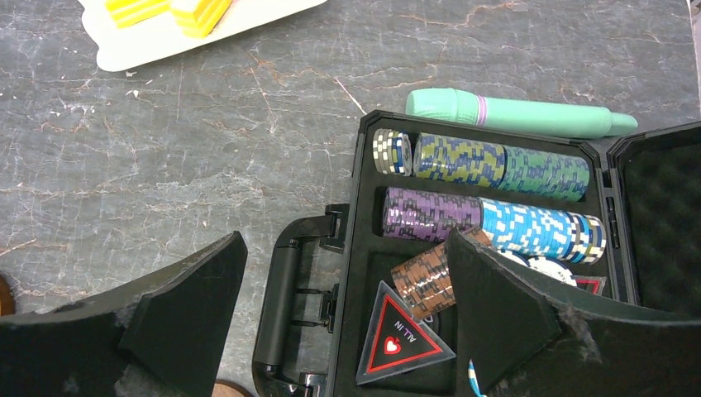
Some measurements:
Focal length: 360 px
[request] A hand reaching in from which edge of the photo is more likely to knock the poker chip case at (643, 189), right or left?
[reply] right
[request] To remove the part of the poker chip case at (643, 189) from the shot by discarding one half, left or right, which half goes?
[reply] right
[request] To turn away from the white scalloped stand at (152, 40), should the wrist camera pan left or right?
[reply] right
